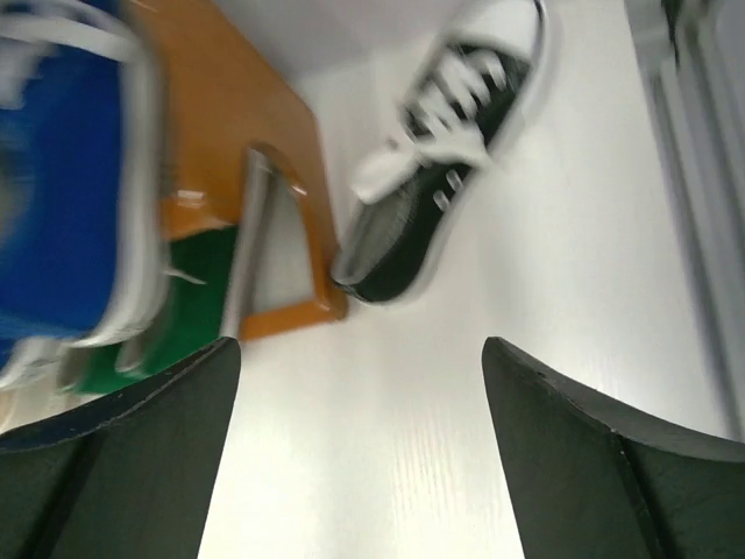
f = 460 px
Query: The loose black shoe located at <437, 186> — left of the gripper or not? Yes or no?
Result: no
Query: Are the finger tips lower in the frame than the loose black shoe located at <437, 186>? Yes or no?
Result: Yes.
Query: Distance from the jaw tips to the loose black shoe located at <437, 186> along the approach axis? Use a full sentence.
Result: The loose black shoe located at <437, 186> lies ahead of the gripper tips, along the gripper axis, by 0.161 m.
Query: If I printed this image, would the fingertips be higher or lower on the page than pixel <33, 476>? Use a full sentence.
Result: In the image, the fingertips appear higher than pixel <33, 476>.
